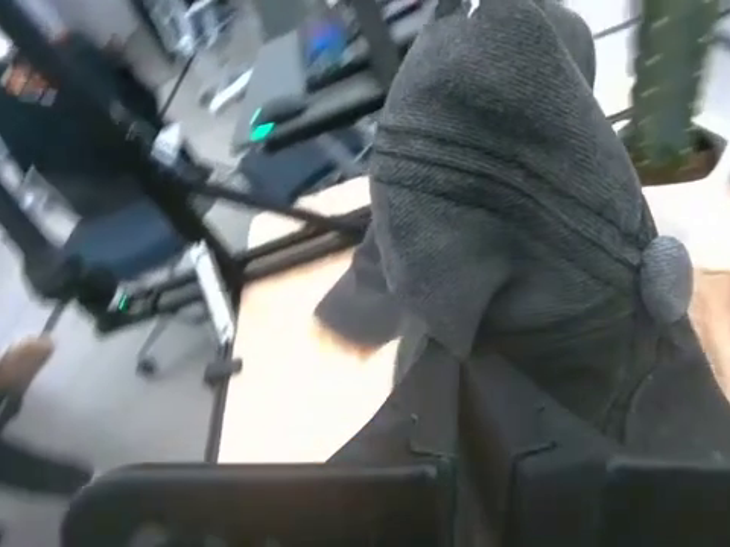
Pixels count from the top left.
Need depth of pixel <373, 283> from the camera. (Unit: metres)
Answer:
0.641
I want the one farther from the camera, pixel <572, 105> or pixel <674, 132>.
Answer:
pixel <674, 132>
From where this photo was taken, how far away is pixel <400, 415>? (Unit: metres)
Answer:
0.069
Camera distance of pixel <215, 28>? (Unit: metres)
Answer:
3.713
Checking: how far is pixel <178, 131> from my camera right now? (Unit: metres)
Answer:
1.793
